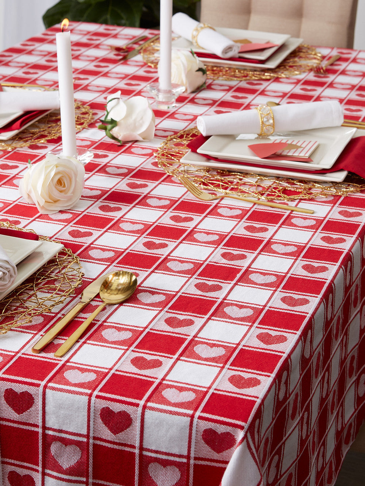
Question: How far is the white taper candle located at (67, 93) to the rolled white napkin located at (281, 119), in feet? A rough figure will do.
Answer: About 1 foot.

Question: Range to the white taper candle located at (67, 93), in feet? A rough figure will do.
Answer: About 5 feet.

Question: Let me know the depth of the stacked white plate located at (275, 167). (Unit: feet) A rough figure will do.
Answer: About 5 feet.

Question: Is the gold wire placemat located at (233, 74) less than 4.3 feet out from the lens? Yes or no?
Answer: No.

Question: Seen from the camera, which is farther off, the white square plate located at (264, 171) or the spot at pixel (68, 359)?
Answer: The white square plate located at (264, 171).

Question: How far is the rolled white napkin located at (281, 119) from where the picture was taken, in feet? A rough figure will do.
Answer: About 5 feet.

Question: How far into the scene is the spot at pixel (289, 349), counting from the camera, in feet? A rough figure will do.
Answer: About 4 feet.

